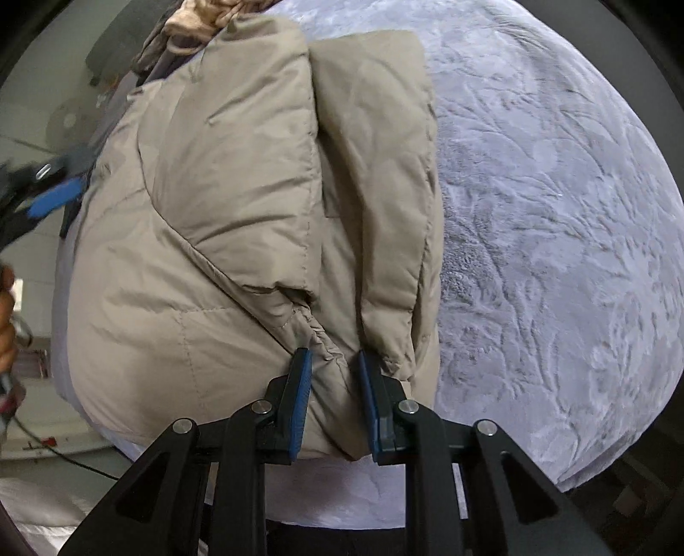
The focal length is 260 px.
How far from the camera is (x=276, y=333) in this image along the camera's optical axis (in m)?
0.12

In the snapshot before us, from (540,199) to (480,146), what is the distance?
0.173 feet

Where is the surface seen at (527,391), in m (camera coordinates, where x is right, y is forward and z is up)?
(0.106, 0.110, -0.054)

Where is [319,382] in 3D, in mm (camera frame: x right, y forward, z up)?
(-7, 111, -39)

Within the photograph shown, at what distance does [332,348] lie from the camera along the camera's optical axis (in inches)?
4.43

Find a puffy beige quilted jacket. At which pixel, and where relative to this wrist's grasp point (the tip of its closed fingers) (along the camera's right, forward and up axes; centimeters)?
(240, 223), offset (-4.3, -1.9, 6.8)

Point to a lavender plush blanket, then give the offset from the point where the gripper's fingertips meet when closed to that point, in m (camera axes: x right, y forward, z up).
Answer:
(556, 214), offset (0.135, -0.015, 0.085)

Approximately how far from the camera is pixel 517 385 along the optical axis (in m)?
0.11

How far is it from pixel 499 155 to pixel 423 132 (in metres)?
0.08

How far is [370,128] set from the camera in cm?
10.1

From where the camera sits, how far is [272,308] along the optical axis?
0.364 ft

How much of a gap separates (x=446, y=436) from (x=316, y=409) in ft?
0.22

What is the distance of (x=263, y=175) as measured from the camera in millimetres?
110

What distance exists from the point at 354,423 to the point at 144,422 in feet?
0.43

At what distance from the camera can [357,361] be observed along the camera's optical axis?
0.359 ft

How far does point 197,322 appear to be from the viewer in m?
0.12
